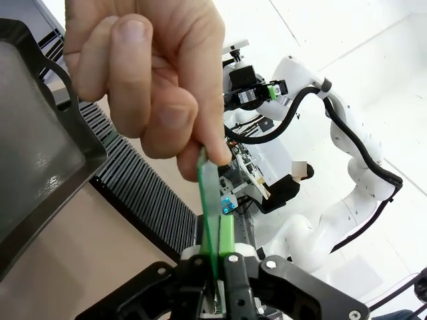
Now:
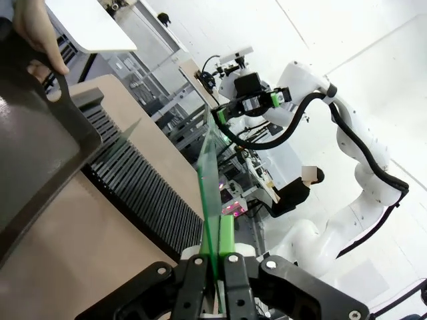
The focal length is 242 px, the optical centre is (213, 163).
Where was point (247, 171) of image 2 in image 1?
[237, 168]
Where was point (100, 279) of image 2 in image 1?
[94, 275]
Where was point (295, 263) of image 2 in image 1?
[289, 258]
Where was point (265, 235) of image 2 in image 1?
[255, 231]
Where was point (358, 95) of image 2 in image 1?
[349, 92]
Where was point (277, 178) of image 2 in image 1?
[268, 174]
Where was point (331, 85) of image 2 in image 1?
[325, 79]
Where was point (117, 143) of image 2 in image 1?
[109, 136]
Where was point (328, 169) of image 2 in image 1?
[318, 165]
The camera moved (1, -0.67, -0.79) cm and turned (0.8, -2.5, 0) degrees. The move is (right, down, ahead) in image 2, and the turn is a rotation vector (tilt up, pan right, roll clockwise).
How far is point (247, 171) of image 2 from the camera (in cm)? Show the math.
Match in image 1: (237, 168)
Lens distortion: small
Without the rotation = (237, 168) rotated by (-0.8, 2.5, 0) degrees = (248, 171)
Parallax in x = 248 - 247 = 1 px, too small to triangulate
Depth by eye ≈ 255.9 cm
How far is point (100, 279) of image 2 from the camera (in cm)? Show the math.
Match in image 1: (94, 275)
Lens distortion: too large to triangulate
Depth by eye ≈ 30.6 cm
